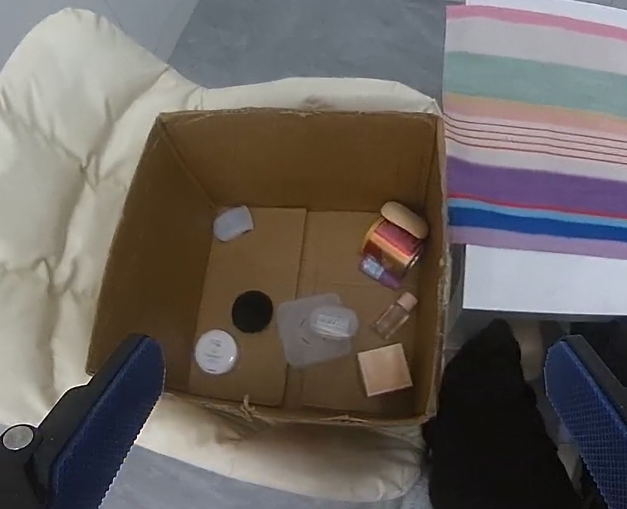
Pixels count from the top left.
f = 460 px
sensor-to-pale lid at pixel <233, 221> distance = 24.9 inches
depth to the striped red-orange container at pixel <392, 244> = 21.0 inches
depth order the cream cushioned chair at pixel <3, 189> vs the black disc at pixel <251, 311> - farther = the black disc
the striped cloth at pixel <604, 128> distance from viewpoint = 21.4 inches
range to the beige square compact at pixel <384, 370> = 19.6 inches
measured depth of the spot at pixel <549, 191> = 21.0 inches
